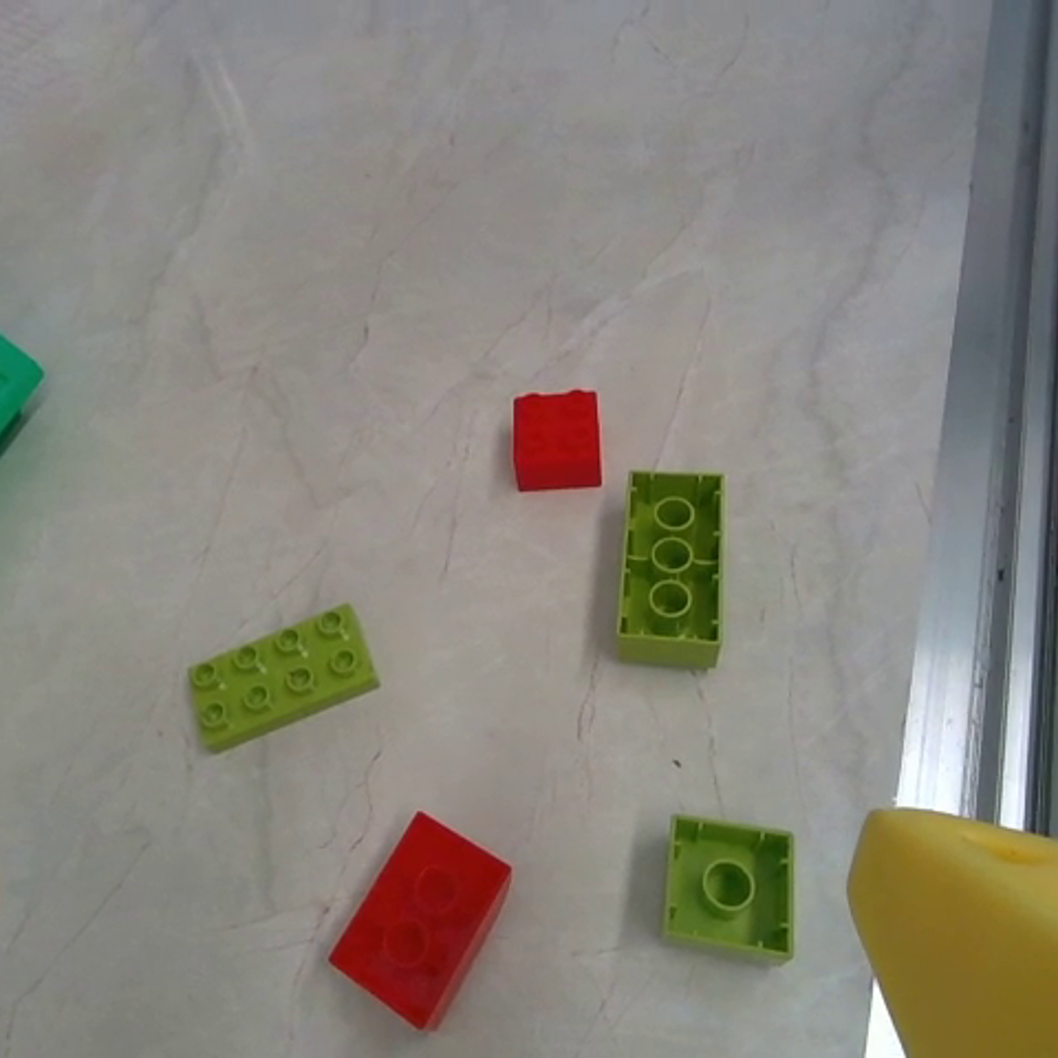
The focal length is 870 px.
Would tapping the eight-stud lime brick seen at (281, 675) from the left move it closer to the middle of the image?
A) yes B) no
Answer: A
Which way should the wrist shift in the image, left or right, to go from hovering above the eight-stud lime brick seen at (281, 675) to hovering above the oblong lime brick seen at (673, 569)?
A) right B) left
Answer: A
